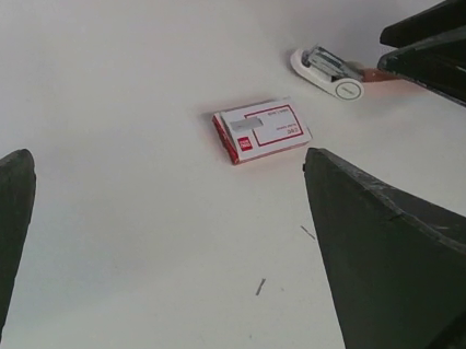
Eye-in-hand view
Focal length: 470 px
the box at (260, 129) real width: 4 centimeters
